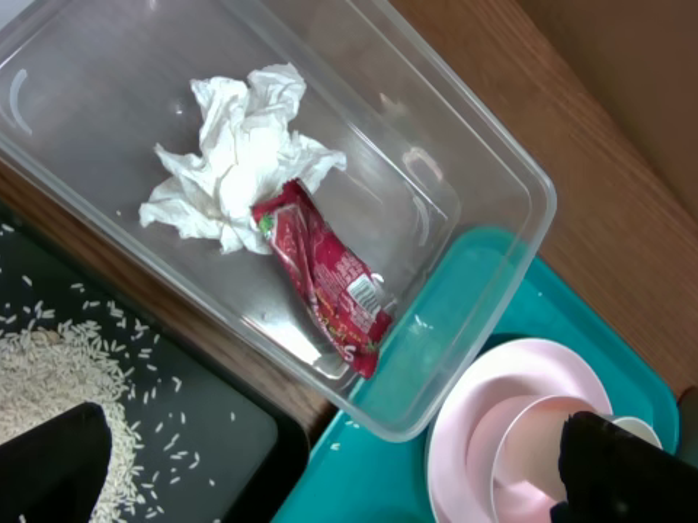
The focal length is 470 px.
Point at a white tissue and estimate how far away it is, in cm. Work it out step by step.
Location: (256, 157)
Opposite edges: (221, 245), (280, 65)
Size in pixels = sqrt((280 - 221)**2 + (245 - 65)**2) = 189 px
Physical size ~ 12.2 cm
Depth = focal length * physical size / size in pixels = 470 * 12.2 / 189 = 30.3 cm
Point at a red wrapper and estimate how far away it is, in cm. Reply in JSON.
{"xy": [330, 276], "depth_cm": 30.9}
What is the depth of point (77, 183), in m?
0.287
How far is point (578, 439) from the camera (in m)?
0.090
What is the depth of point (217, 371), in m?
0.312
